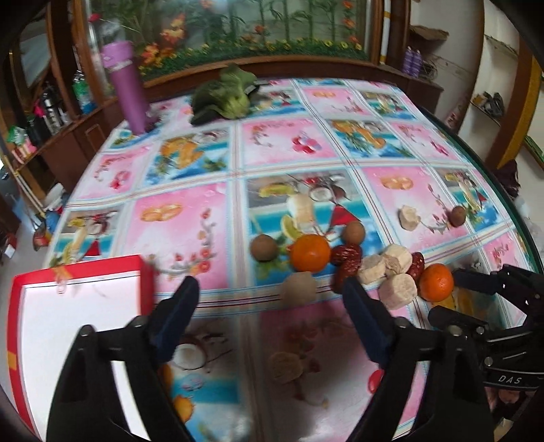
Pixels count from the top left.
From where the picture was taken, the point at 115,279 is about 157mm away.
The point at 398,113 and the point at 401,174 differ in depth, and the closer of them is the point at 401,174.
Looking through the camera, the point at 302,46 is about 891mm away.
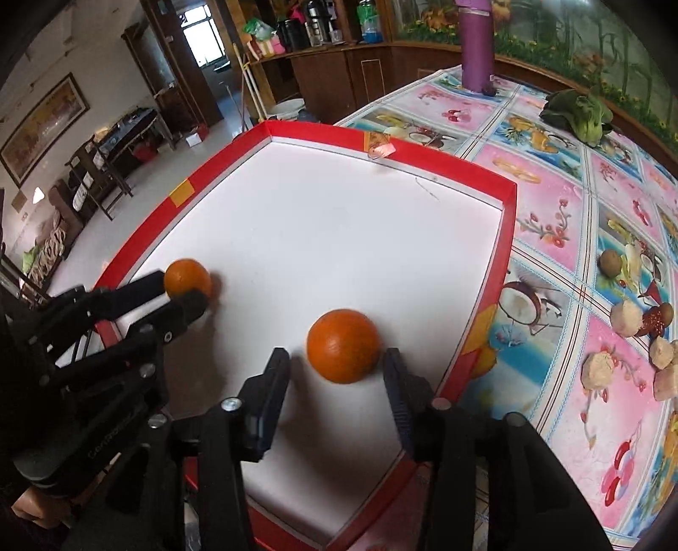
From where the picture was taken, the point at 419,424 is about 70mm away.
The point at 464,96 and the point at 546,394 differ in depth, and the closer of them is the point at 546,394.
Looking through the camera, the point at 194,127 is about 2600mm away.
